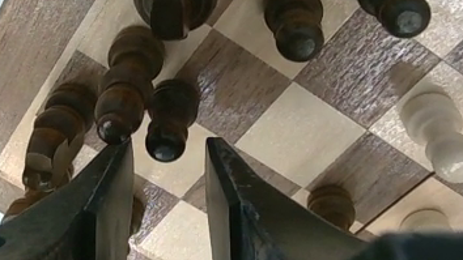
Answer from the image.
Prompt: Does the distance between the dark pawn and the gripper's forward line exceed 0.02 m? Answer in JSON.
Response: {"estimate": false}

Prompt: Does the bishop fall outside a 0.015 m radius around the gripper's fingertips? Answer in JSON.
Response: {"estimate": true}

